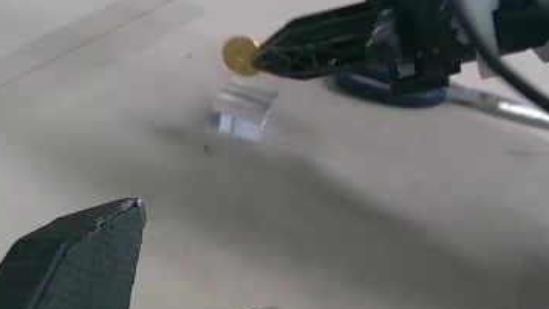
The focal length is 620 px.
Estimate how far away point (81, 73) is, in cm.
33.4
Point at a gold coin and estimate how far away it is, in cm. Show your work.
Position in the image: (238, 50)
Endpoints: (240, 36), (240, 74)
Apparent size = 74 - 36 = 38 px
Real size ≈ 2.0 cm
Distance = focal length * real size / apparent size = 620 * 2.0 / 38 = 32.6 cm
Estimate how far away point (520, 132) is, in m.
0.375
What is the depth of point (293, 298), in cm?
23.6
